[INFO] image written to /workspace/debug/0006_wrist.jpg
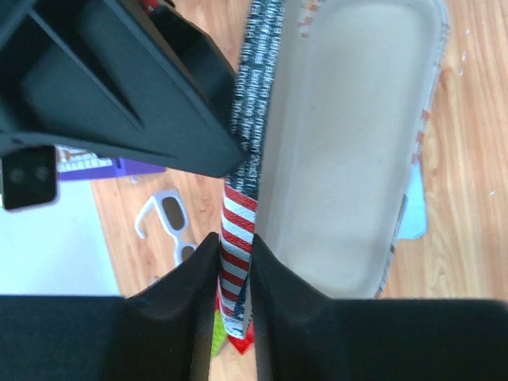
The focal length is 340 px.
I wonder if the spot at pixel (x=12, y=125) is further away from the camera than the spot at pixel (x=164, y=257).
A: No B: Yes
A: No
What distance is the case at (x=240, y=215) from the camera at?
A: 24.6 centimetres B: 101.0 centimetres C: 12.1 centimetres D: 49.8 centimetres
C: 12.1 centimetres
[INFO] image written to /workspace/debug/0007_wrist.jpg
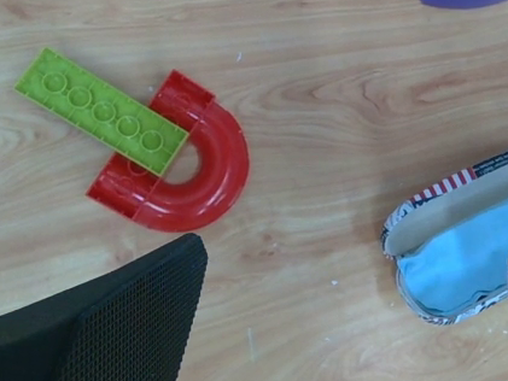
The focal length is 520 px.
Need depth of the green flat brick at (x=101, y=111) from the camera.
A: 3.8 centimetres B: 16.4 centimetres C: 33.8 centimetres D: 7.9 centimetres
C: 33.8 centimetres
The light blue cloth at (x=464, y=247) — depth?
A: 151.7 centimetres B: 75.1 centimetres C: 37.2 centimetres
C: 37.2 centimetres
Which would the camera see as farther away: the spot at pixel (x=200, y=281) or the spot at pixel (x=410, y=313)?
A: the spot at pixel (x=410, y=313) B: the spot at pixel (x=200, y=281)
A: the spot at pixel (x=410, y=313)
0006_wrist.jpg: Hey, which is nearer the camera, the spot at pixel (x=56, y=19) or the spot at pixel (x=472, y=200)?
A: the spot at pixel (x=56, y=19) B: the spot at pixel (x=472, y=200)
A: the spot at pixel (x=56, y=19)
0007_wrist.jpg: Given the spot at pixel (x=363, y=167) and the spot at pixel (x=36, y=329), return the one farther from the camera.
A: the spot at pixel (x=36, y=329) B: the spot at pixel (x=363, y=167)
B: the spot at pixel (x=363, y=167)
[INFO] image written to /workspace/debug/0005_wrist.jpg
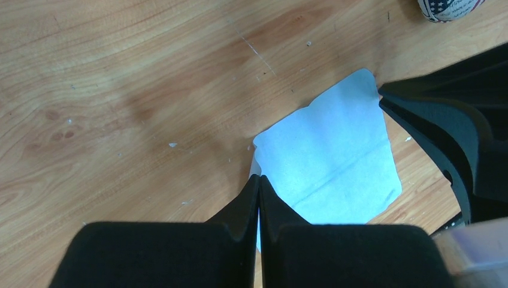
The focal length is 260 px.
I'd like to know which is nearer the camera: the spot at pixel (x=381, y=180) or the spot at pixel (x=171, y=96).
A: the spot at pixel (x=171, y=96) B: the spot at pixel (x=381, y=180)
A: the spot at pixel (x=171, y=96)
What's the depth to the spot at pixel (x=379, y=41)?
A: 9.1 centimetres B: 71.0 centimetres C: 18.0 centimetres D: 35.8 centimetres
C: 18.0 centimetres
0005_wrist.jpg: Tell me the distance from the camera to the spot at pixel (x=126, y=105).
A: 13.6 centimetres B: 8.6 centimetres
A: 13.6 centimetres
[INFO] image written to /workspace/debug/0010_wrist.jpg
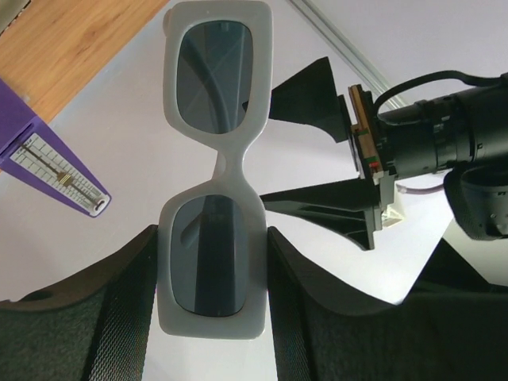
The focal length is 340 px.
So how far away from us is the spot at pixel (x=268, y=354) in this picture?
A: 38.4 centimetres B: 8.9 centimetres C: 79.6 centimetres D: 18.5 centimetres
C: 79.6 centimetres
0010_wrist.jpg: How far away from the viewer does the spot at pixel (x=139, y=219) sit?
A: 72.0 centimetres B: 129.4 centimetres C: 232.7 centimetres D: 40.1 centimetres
A: 72.0 centimetres
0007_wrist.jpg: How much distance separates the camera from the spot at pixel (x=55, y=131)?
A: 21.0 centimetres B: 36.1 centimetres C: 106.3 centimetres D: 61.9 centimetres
B: 36.1 centimetres
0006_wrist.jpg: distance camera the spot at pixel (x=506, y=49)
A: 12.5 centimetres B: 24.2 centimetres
B: 24.2 centimetres
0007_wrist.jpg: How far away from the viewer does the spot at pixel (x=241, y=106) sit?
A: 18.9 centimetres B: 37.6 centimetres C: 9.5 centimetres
B: 37.6 centimetres
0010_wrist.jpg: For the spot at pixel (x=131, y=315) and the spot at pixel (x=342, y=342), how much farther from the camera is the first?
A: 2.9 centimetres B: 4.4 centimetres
B: 4.4 centimetres
